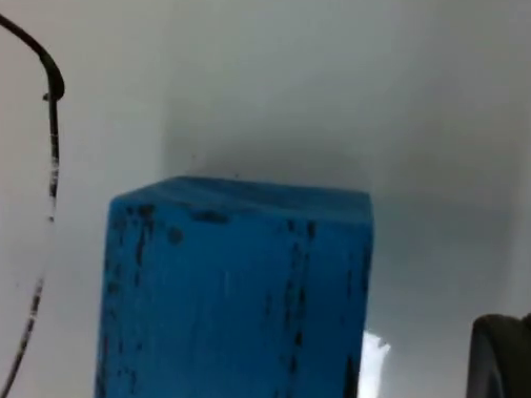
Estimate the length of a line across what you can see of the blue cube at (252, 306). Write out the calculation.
Real size ~ 4.9 cm
Endpoints: (102, 296), (364, 315)
Size in the image = sqrt((364 - 102)**2 + (315 - 296)**2) = 263 px
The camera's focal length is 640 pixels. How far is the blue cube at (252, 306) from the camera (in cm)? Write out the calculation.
Depth = focal length * real size / size in the image = 640 * 4.9 / 263 = 11.9 cm
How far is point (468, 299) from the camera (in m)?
0.16
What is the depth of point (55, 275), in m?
0.18
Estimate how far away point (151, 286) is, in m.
0.12
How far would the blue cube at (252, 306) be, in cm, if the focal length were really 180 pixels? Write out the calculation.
Depth = focal length * real size / size in the image = 180 * 4.9 / 263 = 3.4 cm
